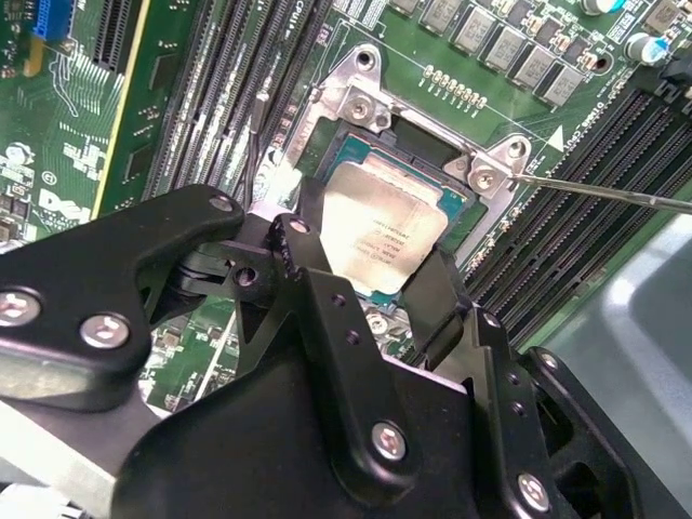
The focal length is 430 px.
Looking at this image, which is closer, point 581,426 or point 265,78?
point 581,426

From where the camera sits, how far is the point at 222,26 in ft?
0.41

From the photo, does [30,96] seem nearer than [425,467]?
No

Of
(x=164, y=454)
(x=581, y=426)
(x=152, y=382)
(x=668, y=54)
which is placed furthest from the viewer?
(x=152, y=382)

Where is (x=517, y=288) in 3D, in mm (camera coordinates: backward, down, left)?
(-164, 12, -66)

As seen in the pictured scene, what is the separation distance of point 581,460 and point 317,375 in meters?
0.07

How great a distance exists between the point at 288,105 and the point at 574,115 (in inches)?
3.55

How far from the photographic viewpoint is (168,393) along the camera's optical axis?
209 mm

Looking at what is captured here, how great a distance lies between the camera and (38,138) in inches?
5.77

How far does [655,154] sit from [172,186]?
161 millimetres

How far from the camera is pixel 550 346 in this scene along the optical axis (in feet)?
0.57

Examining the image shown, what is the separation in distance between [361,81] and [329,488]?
11.0cm

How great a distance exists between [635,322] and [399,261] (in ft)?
0.28

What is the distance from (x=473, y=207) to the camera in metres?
0.15

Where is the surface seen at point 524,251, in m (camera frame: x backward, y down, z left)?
(-0.156, -0.002, -0.066)

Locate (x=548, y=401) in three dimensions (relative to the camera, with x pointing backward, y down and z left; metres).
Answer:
(-0.106, 0.036, -0.051)

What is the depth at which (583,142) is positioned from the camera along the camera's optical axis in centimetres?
13.7

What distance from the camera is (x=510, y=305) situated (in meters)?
0.17

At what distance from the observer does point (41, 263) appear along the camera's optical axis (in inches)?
2.63

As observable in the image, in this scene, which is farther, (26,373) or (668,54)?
(668,54)

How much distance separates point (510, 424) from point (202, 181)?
4.76 inches

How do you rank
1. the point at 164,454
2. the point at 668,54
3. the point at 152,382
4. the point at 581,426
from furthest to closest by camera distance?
1. the point at 152,382
2. the point at 668,54
3. the point at 581,426
4. the point at 164,454

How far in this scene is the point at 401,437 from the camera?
65mm
